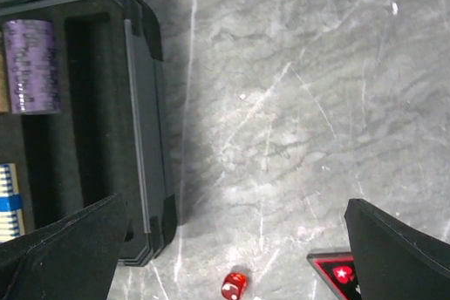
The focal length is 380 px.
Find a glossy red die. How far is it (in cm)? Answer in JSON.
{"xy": [235, 280], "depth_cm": 33.1}
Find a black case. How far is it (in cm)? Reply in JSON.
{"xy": [86, 153], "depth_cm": 30.0}
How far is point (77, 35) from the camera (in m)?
0.293
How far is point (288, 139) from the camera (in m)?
0.305
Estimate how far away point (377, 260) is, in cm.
11.3
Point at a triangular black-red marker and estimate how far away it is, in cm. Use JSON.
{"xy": [333, 264], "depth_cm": 30.6}
